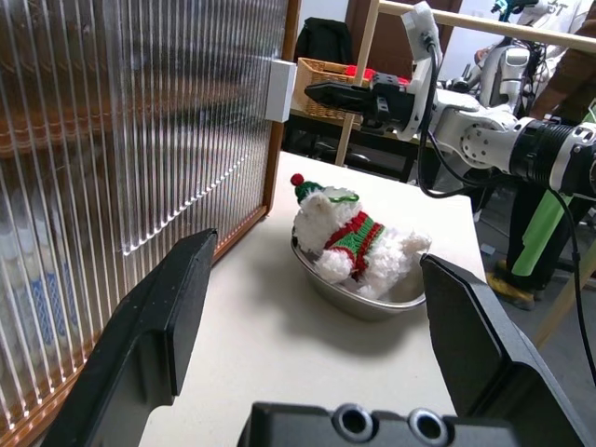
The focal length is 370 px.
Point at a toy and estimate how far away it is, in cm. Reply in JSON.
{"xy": [357, 247], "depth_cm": 36.2}
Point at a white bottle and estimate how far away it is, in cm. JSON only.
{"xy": [23, 228], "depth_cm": 16.2}
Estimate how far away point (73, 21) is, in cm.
15.4
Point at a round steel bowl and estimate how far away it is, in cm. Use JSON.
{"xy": [367, 309], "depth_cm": 33.6}
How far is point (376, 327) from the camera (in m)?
0.350
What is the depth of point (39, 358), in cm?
19.3
